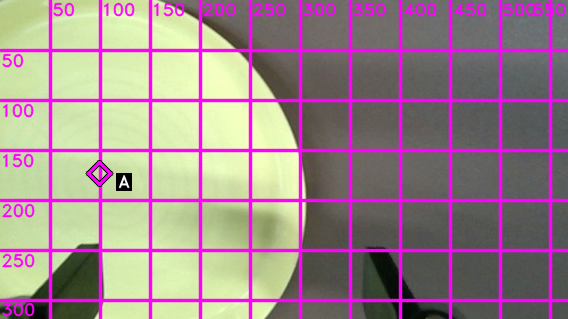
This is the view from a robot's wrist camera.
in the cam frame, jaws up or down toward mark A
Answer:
Up
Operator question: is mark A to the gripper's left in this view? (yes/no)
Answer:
Yes
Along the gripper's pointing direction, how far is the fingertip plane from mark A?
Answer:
~48 millimeters
